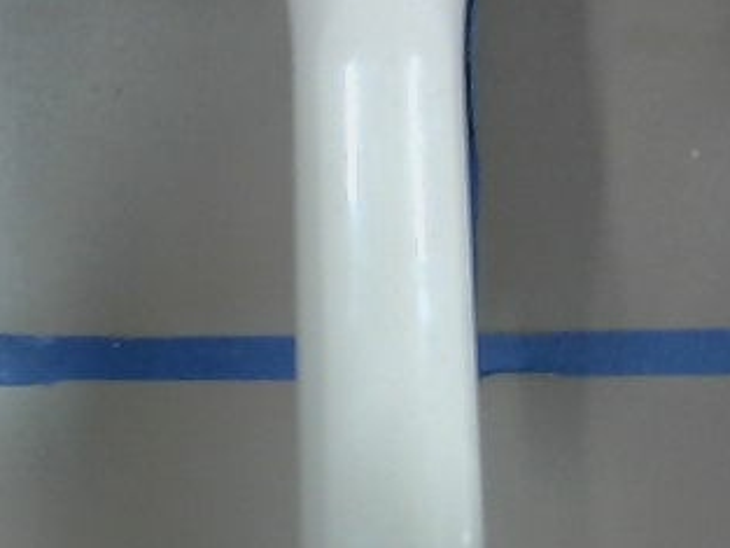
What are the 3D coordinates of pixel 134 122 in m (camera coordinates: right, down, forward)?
(-0.048, -0.031, 0.227)

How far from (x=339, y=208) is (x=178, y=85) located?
0.093m

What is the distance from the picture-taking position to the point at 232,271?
232mm

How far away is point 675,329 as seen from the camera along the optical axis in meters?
0.233

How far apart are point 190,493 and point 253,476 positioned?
0.015 meters

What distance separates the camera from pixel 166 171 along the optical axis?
229mm

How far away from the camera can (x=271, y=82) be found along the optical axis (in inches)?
8.89

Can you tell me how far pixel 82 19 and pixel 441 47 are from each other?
102mm

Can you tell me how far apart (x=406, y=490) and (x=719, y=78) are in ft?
0.417

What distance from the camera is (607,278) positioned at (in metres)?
0.231

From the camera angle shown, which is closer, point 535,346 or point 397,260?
point 397,260

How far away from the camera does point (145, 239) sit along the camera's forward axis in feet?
0.757

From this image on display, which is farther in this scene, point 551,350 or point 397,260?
point 551,350

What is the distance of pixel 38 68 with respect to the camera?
226mm

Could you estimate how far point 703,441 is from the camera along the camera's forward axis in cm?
23.6

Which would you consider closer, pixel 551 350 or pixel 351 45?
pixel 351 45

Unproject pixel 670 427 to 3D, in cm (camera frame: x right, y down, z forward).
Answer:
(6.6, 3.3, 23.6)

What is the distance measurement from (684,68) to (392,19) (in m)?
0.097

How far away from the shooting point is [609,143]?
0.745ft

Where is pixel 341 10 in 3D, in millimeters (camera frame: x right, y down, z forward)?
(-3, -35, 149)

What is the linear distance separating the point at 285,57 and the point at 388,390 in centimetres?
10.5
